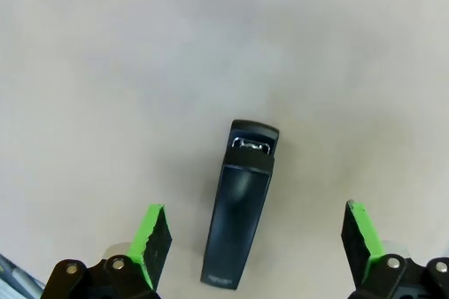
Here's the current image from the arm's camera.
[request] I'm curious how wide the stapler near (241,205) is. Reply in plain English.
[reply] Close to 2.6 cm.
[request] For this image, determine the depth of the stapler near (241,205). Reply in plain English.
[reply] Depth: 17.4 cm.
